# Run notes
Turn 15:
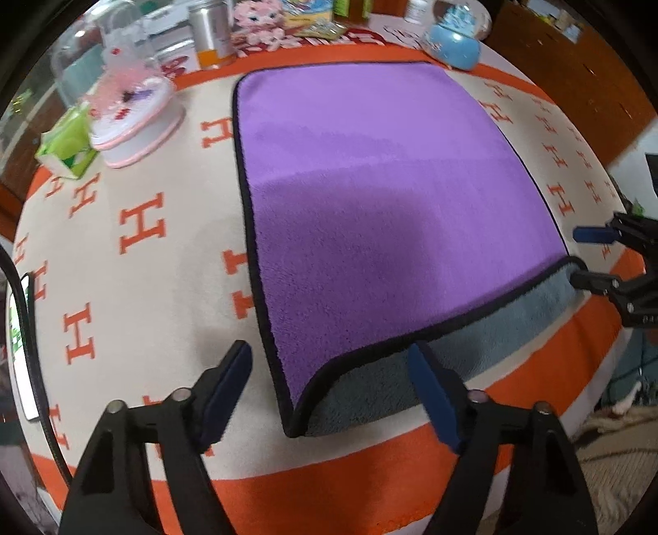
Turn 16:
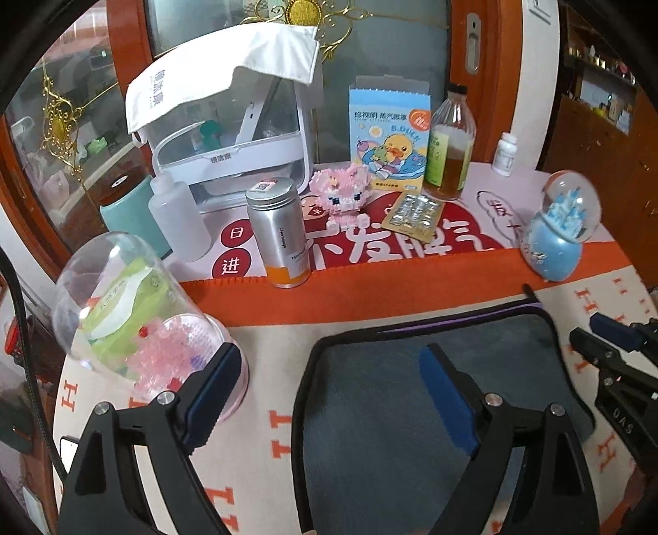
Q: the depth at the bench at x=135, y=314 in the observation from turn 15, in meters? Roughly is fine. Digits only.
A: 0.13
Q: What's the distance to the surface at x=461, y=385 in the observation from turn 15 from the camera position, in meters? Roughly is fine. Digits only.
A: 0.08
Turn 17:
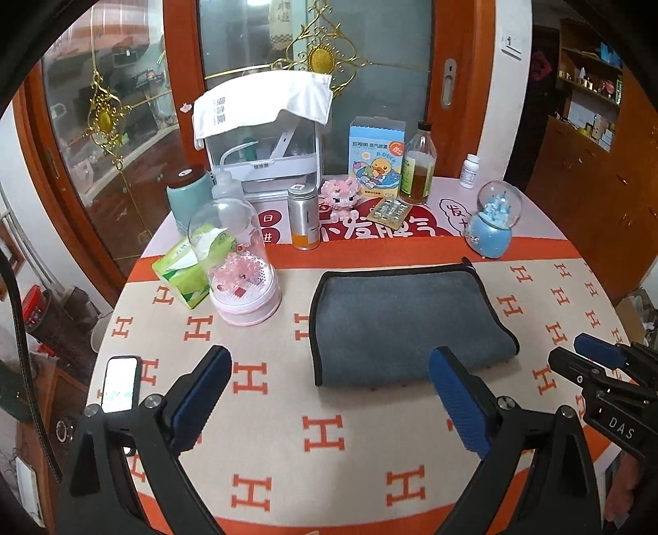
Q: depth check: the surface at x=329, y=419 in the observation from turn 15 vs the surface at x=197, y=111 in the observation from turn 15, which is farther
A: surface at x=197, y=111 in the observation from turn 15
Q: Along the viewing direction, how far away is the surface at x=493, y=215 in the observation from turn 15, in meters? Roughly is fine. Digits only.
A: 0.17
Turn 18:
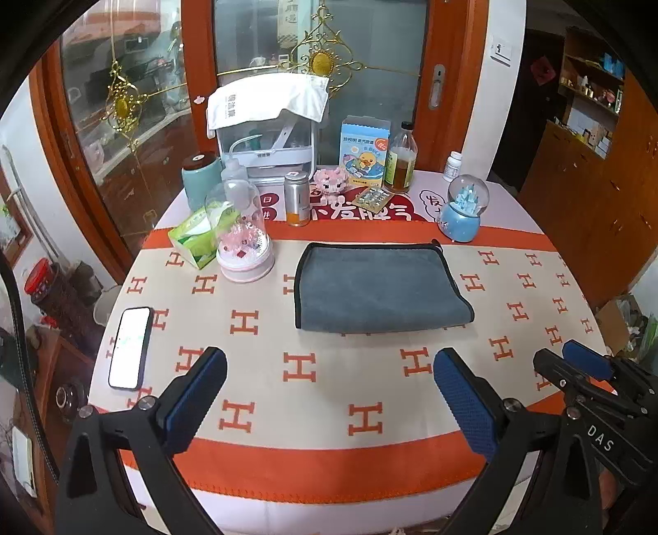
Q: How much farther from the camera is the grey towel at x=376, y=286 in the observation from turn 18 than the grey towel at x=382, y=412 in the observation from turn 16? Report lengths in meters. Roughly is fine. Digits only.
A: 0.24
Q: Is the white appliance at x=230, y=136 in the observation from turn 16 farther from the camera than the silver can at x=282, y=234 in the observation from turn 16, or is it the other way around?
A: white appliance
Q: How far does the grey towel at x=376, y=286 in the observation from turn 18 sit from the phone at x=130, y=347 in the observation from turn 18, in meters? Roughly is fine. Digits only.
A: 0.44
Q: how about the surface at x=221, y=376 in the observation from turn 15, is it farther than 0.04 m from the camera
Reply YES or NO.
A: YES
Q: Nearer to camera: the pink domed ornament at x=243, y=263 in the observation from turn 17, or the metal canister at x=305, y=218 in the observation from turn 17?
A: pink domed ornament
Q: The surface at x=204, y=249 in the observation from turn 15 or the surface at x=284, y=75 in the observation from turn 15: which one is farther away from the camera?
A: surface at x=284, y=75 in the observation from turn 15
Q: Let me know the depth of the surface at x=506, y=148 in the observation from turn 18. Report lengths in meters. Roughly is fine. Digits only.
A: 2.21
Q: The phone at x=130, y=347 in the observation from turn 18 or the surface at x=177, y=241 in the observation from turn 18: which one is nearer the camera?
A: phone at x=130, y=347 in the observation from turn 18
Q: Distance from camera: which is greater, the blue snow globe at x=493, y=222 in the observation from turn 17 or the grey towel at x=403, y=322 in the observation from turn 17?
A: blue snow globe
